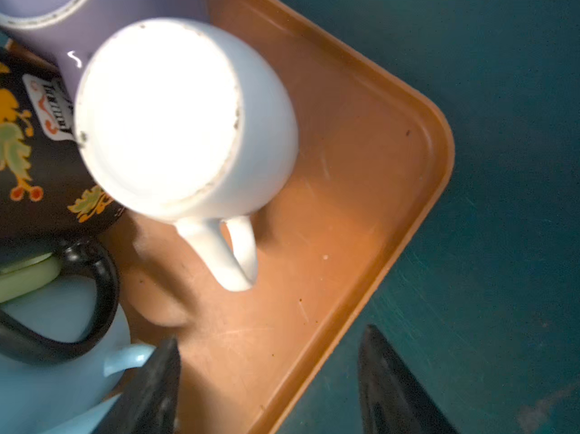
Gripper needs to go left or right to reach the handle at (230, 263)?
left
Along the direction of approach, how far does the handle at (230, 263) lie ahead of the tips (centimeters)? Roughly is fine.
roughly 4 centimeters
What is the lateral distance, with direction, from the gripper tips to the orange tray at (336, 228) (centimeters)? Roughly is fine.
5 centimeters right
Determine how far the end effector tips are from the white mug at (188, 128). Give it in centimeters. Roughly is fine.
roughly 7 centimeters
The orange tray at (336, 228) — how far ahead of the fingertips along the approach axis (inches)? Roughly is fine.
roughly 4 inches
